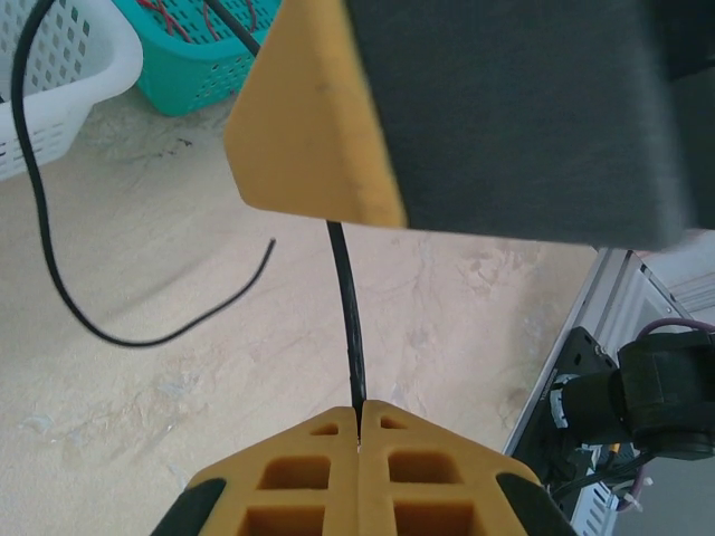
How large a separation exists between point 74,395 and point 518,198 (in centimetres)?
28.3

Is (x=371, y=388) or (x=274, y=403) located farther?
(x=371, y=388)

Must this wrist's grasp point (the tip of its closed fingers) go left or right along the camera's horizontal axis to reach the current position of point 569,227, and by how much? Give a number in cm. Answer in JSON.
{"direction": "right", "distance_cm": 2.5}

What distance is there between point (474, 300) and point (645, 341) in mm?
147

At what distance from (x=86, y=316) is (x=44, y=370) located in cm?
3.8

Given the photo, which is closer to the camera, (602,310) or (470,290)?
(470,290)

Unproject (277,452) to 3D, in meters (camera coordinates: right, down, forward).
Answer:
(-0.012, 0.031, 0.072)

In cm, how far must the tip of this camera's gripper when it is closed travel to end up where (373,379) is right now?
26.0

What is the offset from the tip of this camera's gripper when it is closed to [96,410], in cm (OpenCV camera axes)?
(-15.2, 5.1, 16.0)

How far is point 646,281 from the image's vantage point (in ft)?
1.979

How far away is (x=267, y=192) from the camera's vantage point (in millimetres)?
73

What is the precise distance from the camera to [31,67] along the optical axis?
11.69 inches

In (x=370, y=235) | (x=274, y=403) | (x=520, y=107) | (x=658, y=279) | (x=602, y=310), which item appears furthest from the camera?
(x=658, y=279)

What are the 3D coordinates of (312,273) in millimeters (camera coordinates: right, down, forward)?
(-34, 6, 360)

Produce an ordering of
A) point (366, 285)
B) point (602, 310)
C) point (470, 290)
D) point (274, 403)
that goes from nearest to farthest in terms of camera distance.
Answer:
1. point (274, 403)
2. point (366, 285)
3. point (470, 290)
4. point (602, 310)

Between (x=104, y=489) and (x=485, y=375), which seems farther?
(x=485, y=375)

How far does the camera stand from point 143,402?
0.874 ft

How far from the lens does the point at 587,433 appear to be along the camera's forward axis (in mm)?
382

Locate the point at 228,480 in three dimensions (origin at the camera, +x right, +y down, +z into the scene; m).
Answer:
(-0.018, 0.031, 0.063)

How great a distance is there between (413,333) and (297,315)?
108 mm

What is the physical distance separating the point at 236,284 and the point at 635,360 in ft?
1.025

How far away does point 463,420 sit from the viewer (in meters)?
0.371

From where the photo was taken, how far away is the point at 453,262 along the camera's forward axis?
441 millimetres

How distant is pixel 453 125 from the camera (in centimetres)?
5.0

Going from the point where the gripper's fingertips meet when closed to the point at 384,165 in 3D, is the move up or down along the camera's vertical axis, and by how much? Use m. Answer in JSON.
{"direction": "up", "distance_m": 0.047}

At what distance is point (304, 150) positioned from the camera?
0.061 meters

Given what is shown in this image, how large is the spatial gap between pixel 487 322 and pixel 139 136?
351 millimetres
